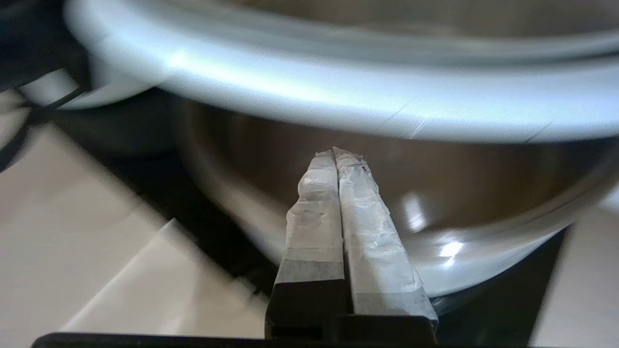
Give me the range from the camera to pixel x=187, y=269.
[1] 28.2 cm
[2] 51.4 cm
1
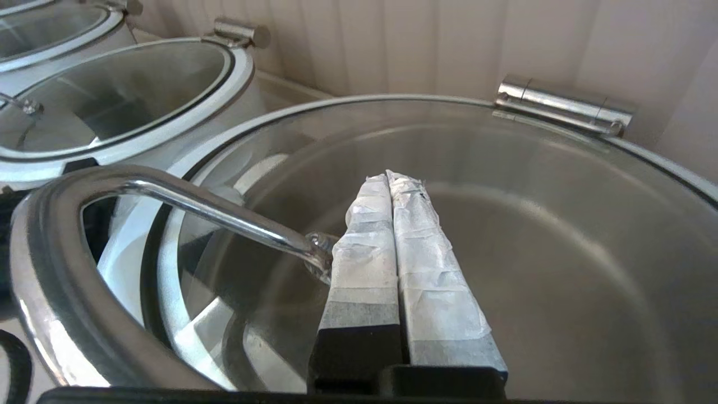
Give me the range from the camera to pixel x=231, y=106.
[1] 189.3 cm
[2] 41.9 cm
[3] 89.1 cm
2
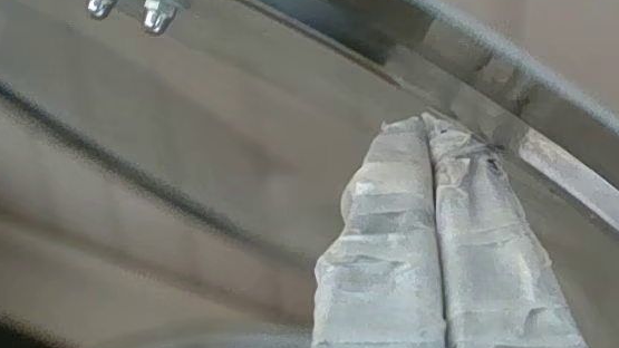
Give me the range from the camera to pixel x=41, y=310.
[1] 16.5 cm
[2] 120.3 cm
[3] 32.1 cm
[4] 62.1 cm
4
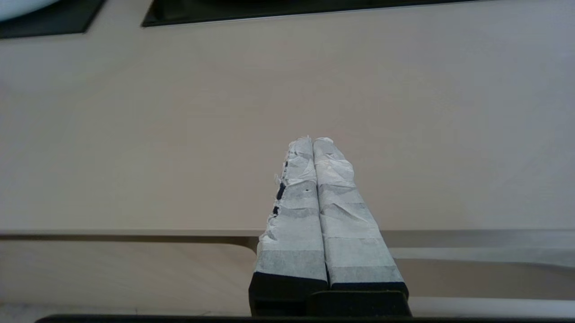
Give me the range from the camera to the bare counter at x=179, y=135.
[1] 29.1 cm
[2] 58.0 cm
1
